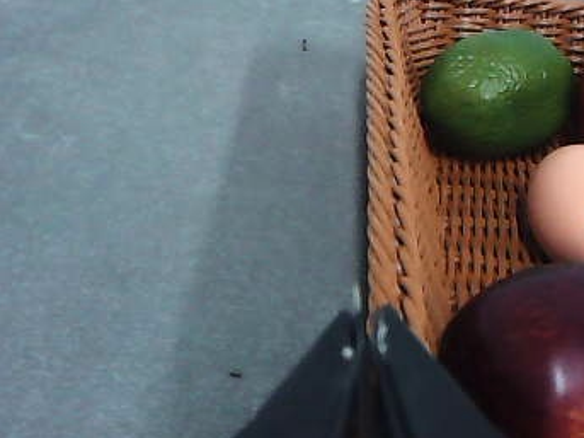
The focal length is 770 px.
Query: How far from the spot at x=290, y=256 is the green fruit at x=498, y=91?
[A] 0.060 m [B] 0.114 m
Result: [B]
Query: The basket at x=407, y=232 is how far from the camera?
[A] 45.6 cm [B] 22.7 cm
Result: [B]
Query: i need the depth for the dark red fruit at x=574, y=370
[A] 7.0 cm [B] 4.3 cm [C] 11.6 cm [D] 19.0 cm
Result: [D]
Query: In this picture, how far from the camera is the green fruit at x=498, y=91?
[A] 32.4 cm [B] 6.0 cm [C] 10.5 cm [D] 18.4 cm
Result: [A]
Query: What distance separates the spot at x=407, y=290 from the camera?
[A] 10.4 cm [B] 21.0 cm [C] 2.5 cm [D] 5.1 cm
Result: [B]
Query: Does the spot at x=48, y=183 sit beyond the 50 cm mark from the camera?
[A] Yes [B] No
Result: [B]
